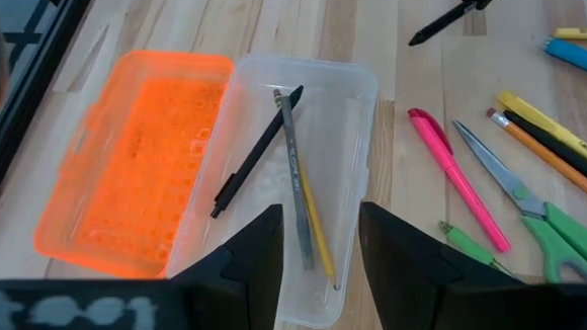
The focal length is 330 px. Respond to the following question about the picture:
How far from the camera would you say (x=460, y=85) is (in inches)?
12.05

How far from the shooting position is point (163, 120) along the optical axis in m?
0.340

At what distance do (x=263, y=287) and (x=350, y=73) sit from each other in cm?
25.7

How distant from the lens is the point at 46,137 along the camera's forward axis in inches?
14.24

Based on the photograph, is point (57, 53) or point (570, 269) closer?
point (570, 269)

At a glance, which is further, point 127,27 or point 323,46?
point 127,27

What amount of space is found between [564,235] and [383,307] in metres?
0.235

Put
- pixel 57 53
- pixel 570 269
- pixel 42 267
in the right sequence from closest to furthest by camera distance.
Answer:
pixel 570 269, pixel 42 267, pixel 57 53

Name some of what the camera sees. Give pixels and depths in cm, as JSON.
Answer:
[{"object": "tray", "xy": [348, 89], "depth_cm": 31.0}, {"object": "black pen", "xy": [257, 151], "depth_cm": 29.4}]

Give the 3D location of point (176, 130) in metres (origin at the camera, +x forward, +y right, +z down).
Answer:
(0.333, -0.119, -0.036)

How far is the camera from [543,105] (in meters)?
0.286

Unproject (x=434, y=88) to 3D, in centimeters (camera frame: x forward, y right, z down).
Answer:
(30.9, 13.4, -7.3)

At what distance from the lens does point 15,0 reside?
1909 mm

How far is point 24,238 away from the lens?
318mm

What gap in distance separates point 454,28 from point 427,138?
134 mm

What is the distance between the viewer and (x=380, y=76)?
1.063 feet

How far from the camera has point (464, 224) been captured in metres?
0.260

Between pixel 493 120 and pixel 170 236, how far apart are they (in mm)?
304
